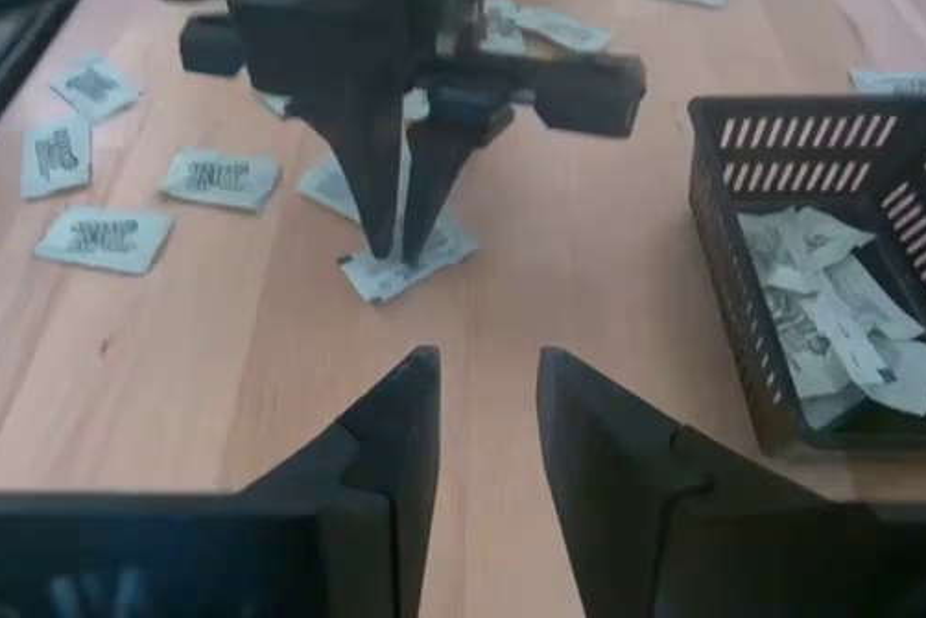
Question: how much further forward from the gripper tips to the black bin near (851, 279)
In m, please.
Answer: 0.140

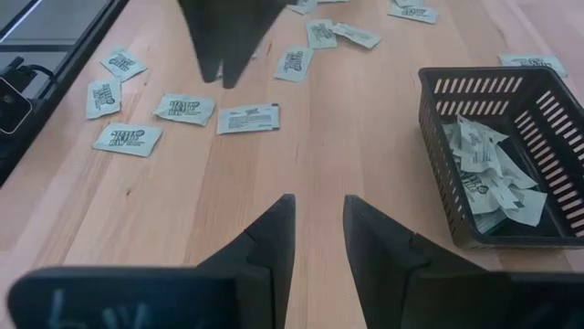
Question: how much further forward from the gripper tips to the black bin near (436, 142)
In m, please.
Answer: 0.131

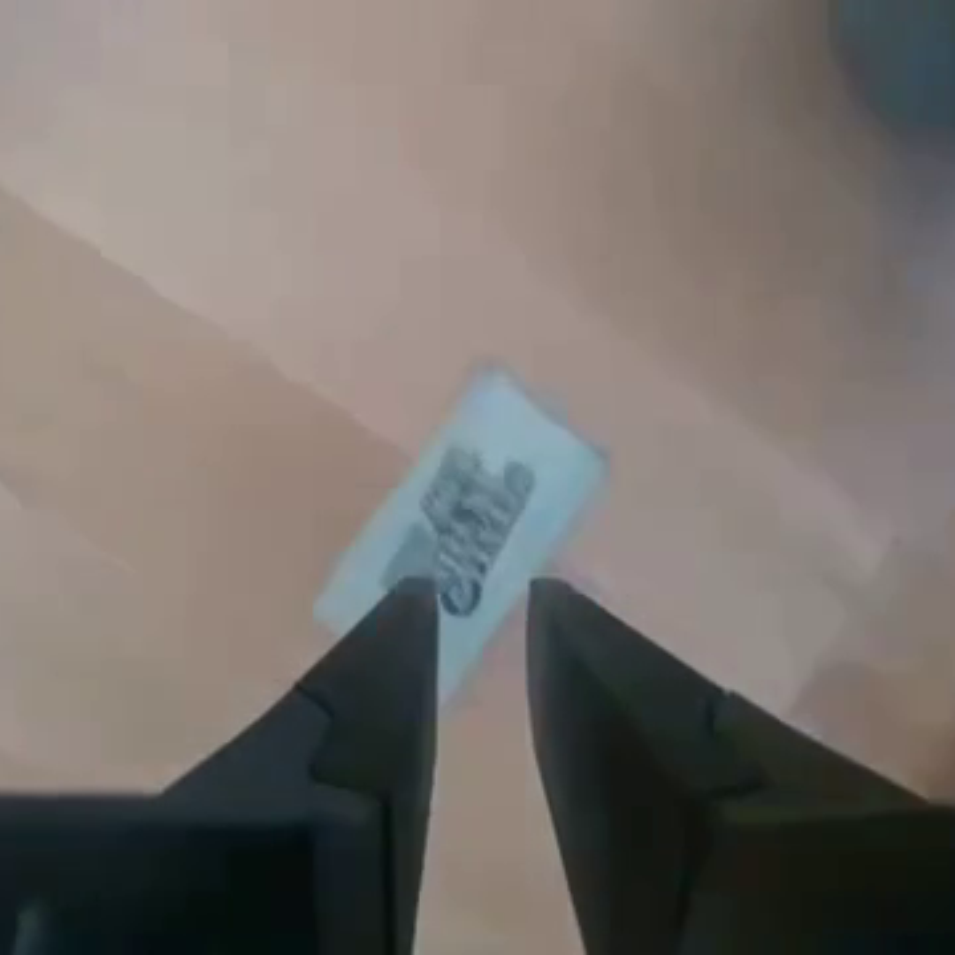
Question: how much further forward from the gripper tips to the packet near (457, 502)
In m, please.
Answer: 0.072

